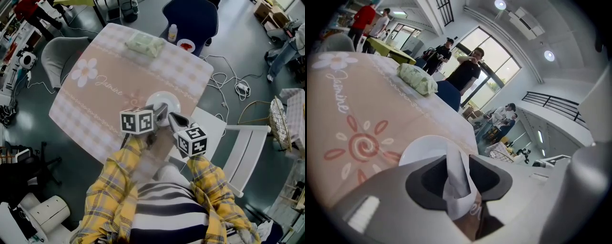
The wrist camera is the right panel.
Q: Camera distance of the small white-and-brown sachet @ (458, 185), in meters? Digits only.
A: 0.065
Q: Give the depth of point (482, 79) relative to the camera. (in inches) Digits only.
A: 137.7
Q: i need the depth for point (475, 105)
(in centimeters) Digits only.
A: 395.0
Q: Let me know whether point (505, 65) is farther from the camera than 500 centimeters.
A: no
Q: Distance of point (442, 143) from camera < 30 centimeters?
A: yes
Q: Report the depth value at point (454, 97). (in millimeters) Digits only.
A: 782
